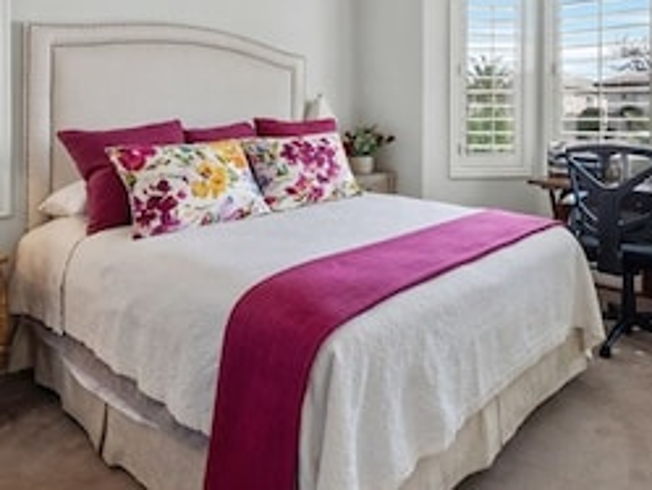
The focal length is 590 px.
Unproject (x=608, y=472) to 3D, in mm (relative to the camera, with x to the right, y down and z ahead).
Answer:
(1002, 765, 2094)

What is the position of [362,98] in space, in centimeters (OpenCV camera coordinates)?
(32, -119, 456)

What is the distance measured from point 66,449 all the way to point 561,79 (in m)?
3.51

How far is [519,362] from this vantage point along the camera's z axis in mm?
2131

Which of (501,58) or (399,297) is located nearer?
(399,297)

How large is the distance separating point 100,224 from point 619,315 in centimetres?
273

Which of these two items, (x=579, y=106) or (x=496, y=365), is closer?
(x=496, y=365)

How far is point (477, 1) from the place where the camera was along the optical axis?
397 cm

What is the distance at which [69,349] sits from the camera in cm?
264

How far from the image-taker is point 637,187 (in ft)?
9.13

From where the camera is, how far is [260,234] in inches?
95.7

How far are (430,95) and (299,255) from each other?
8.09 feet

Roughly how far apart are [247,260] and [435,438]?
2.66 feet

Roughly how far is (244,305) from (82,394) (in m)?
1.17

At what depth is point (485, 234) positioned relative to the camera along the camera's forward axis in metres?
2.32

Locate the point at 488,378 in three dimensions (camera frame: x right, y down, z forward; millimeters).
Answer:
(556, 417, 1990)

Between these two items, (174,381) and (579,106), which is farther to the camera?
(579,106)

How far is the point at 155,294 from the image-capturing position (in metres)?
2.06

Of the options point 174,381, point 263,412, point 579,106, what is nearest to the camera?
point 263,412

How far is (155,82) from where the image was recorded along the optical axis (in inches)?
130

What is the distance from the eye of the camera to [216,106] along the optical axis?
11.8 ft

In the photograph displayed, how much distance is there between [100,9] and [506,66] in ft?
8.78

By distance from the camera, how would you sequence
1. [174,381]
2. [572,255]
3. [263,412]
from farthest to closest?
[572,255]
[174,381]
[263,412]
